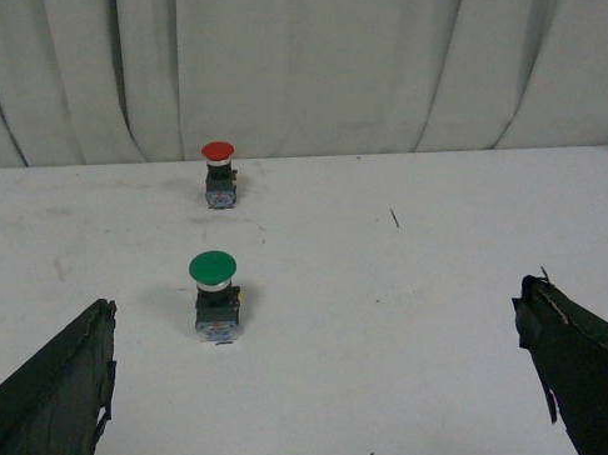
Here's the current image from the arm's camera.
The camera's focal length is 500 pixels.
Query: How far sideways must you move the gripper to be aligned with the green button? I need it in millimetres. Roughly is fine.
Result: left: 44
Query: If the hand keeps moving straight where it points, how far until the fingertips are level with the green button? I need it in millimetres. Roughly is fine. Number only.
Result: 236
